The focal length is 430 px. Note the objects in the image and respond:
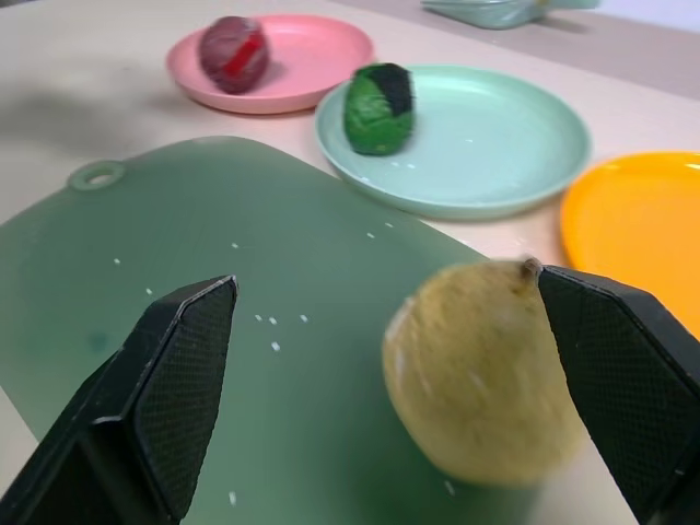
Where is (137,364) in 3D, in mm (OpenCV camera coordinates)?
(-30, 15, 61)

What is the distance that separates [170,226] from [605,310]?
24.2 centimetres

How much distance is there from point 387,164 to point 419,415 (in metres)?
0.20

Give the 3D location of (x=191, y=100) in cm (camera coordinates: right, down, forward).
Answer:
(-13.8, -14.4, 38.3)

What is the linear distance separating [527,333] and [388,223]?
0.15m

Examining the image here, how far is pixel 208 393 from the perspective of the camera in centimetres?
8.0

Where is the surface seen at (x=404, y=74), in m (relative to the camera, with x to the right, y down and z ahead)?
(0.040, -0.130, 0.300)

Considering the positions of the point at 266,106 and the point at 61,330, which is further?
the point at 266,106

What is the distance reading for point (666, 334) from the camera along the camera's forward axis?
6.5 cm

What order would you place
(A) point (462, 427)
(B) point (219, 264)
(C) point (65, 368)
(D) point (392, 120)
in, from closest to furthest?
(A) point (462, 427) < (C) point (65, 368) < (B) point (219, 264) < (D) point (392, 120)

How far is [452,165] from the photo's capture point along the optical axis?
30.0 centimetres

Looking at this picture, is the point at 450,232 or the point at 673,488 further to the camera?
the point at 450,232

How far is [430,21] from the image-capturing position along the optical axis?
0.53 metres

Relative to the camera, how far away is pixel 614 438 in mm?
73

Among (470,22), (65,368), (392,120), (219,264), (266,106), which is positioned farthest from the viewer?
(470,22)

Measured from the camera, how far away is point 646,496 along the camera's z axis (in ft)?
0.21

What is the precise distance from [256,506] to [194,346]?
10.8 centimetres

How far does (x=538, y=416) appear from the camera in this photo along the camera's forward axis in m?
0.12

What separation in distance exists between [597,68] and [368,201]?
318mm

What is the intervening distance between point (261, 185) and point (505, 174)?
6.40 inches

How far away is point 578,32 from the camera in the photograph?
0.50m

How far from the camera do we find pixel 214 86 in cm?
38.9

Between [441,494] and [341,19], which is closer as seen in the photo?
[441,494]
